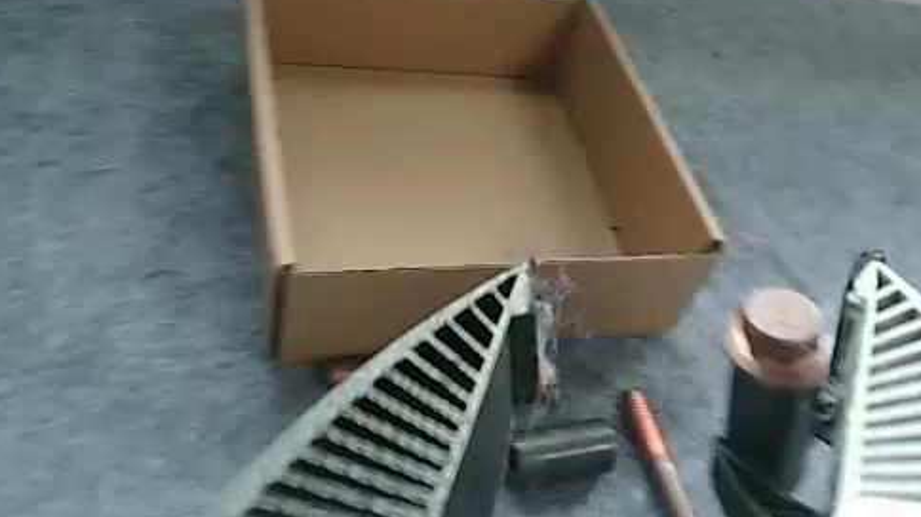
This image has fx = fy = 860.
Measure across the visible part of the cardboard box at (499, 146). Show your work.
Actual size ~ 15.4 cm
Edges: (260, 165), (666, 133)
Size in pixels = sqrt((666 - 260)**2 + (165 - 133)**2) = 407 px
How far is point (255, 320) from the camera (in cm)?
28.7
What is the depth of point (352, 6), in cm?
36.4
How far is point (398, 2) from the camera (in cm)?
36.9
